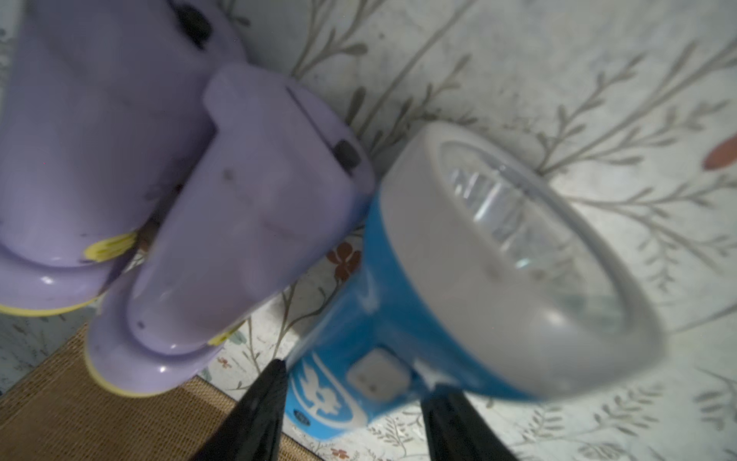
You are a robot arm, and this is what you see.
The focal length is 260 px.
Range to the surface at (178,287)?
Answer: 6.7 cm.
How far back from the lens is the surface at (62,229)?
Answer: 7.2 cm.
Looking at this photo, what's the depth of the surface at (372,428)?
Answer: 15.1 cm.
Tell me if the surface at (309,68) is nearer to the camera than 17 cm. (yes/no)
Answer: Yes.
